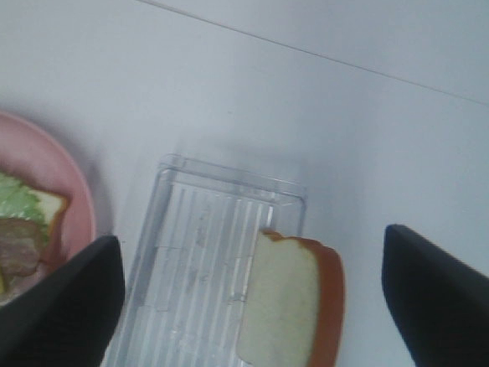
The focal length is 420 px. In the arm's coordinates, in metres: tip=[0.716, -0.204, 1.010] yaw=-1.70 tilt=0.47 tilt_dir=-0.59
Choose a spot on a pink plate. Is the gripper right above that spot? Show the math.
Pink plate: pixel (16, 147)
Where the gripper would land: (174, 199)
Offset right in the image ≈ -0.131 m
Offset up in the image ≈ 0.046 m
Image right, in the arm's axes = (cos(yaw), sin(yaw)) = (cos(-1.70), sin(-1.70)) = (-0.129, -0.992)
Image up, in the arm's axes = (-sin(yaw), cos(yaw)) = (0.992, -0.129)
Move = offset right × image right + offset up × image up = -0.131 × (-0.129, -0.992) + 0.046 × (0.992, -0.129) = (0.063, 0.124) m
Goal = tip + move = (0.716, -0.204) + (0.063, 0.124) = (0.779, -0.080) m
Length of the move = √(0.063² + 0.124²) = 0.139 m
Lined up (within 0.02 m)? 0.139 ≥ 0.02, so no
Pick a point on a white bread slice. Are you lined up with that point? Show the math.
White bread slice: pixel (295, 296)
Where the gripper would land: (174, 199)
Offset right in the image ≈ 0.079 m
Offset up in the image ≈ -0.062 m
Image right, in the arm's axes = (cos(yaw), sin(yaw)) = (cos(-1.70), sin(-1.70)) = (-0.129, -0.992)
Image up, in the arm's axes = (-sin(yaw), cos(yaw)) = (0.992, -0.129)
Move = offset right × image right + offset up × image up = 0.079 × (-0.129, -0.992) + (-0.062) × (0.992, -0.129) = (-0.072, -0.070) m
Goal = tip + move = (0.716, -0.204) + (-0.072, -0.070) = (0.644, -0.274) m
Length of the move = √((-0.072)² + (-0.070)²) = 0.100 m
Lined up (within 0.02 m)? 0.100 ≥ 0.02, so no
